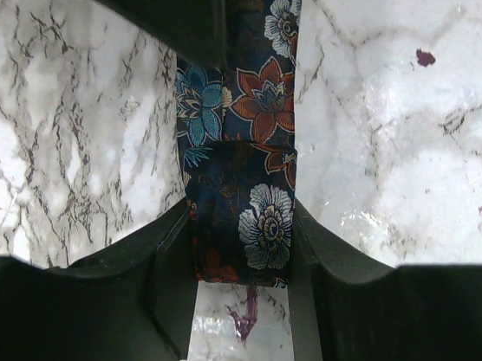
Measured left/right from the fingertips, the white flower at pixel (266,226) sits 1 centimetre to the right.
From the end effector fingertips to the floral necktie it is 5 centimetres.
